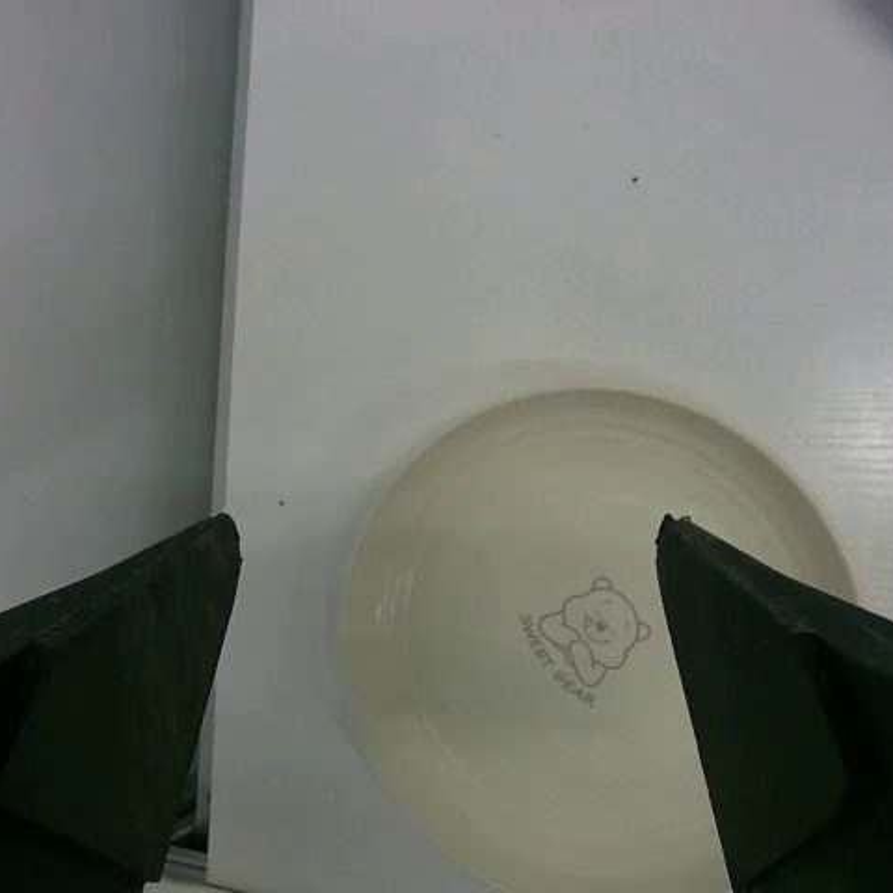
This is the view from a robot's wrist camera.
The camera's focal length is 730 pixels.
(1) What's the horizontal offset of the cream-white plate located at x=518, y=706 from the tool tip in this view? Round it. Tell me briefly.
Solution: My estimate is 2 cm to the right.
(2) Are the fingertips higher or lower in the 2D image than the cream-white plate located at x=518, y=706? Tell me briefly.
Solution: In the 2D image, the fingertips appear higher than the cream-white plate located at x=518, y=706.
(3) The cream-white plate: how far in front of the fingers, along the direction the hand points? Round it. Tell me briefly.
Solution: 3 cm forward.
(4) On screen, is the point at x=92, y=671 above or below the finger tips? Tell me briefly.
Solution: In the camera image, the point at x=92, y=671 is below the finger tips.
